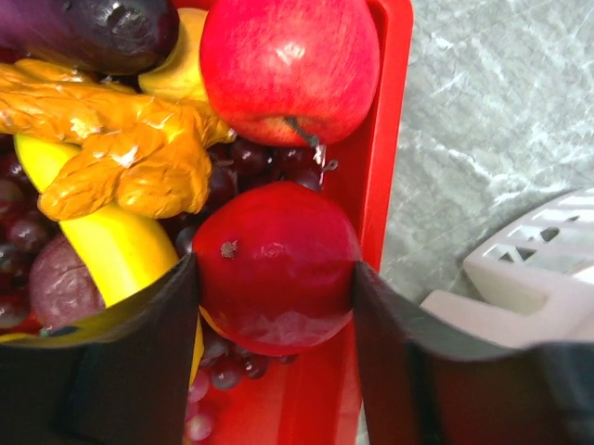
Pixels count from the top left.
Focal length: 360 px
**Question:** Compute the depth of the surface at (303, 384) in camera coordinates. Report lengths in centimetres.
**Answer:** 24.9

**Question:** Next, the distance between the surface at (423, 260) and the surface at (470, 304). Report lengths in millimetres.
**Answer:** 62

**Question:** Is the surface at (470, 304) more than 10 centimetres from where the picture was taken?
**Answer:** yep

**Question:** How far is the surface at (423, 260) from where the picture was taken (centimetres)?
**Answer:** 27.0

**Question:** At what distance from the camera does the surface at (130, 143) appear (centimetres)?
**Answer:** 13.9

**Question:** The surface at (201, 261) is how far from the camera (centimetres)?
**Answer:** 13.4

